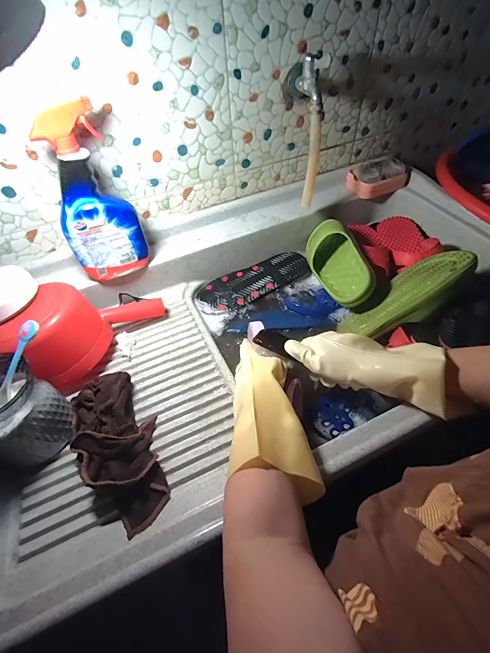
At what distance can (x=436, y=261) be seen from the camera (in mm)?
579

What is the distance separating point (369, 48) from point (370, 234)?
34.4 cm

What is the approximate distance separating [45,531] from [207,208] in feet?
1.954

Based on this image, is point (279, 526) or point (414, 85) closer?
point (279, 526)

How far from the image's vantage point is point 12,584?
0.337 m

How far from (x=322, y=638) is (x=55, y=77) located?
2.171ft

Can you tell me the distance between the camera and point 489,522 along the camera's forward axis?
22.1 centimetres

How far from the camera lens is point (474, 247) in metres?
0.650

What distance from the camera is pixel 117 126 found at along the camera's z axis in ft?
1.696

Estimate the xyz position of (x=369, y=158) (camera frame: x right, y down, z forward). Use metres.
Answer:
(0.303, -0.409, 0.784)

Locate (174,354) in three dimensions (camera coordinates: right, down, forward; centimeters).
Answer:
(-12.1, 4.9, 55.3)

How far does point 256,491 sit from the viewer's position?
28.0 centimetres

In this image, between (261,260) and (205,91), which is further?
(261,260)

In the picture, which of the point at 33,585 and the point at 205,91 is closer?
the point at 33,585

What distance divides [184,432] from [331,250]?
0.483m

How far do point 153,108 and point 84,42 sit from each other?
115mm

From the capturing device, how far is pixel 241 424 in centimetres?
37.3

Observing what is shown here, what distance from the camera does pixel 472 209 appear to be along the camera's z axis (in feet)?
2.100

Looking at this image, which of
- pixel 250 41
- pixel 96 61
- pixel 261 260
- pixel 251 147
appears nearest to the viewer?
pixel 96 61

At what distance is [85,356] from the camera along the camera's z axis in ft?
1.663

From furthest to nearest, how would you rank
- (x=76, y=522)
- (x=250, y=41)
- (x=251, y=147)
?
(x=251, y=147)
(x=250, y=41)
(x=76, y=522)

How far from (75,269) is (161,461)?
16.30 inches

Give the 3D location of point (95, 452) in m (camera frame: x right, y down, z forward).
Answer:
(-0.185, 0.156, 0.398)
